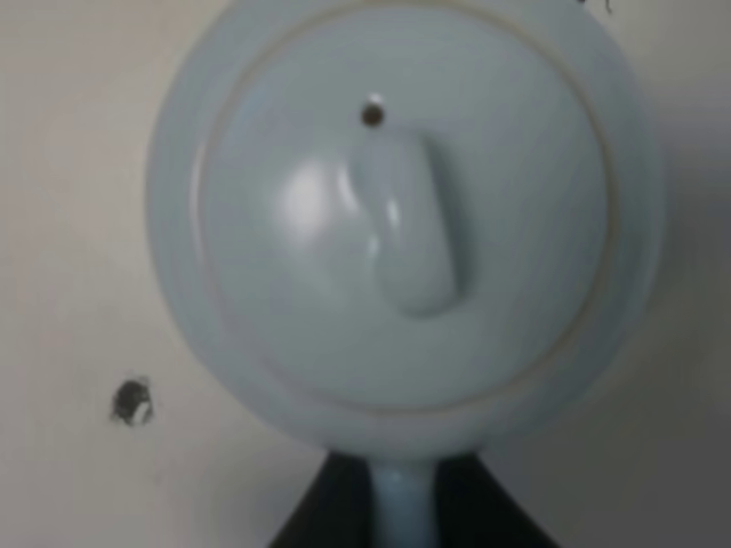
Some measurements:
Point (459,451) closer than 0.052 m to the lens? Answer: No
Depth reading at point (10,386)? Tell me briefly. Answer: Point (10,386) is at a depth of 0.162 m.
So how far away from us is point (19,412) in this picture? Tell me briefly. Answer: Point (19,412) lies at roughly 0.163 m from the camera.
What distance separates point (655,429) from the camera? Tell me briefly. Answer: The range from the camera to point (655,429) is 0.153 m.
